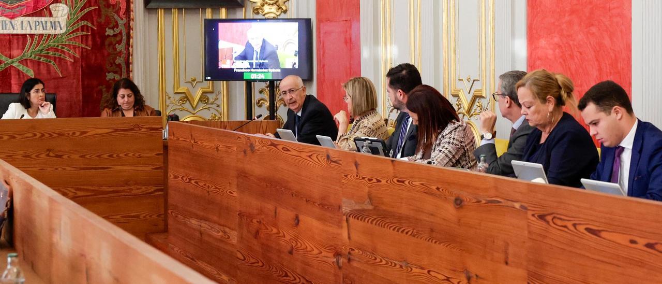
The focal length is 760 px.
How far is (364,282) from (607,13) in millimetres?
2285

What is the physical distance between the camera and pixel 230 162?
3.66 metres

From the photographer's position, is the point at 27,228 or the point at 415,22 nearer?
the point at 27,228

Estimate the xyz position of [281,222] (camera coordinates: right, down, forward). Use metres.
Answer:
(-0.21, 0.34, 3.19)

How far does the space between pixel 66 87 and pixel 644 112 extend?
18.8 feet

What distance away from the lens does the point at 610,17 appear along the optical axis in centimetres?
403

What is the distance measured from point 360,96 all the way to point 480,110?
0.87 meters

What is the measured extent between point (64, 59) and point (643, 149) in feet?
20.7

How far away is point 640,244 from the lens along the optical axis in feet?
5.17

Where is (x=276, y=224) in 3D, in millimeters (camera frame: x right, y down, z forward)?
(-228, 348, 3223)

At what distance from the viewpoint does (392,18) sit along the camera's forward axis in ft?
20.4

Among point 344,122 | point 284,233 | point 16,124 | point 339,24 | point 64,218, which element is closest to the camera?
point 64,218

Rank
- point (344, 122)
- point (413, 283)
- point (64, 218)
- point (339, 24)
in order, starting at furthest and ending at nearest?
point (339, 24) → point (344, 122) → point (413, 283) → point (64, 218)

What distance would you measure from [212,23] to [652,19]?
4.58 metres

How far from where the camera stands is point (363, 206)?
8.55 feet

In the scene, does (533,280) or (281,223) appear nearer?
(533,280)

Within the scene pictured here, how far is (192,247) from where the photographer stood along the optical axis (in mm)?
4164

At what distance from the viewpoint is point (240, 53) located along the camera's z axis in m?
7.32

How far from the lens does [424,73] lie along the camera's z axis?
5.77 metres

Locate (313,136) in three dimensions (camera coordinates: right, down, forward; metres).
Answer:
(-0.12, -0.04, 5.20)

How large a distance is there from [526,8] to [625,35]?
0.87m

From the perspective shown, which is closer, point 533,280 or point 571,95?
point 533,280

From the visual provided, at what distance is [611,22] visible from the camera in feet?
13.2
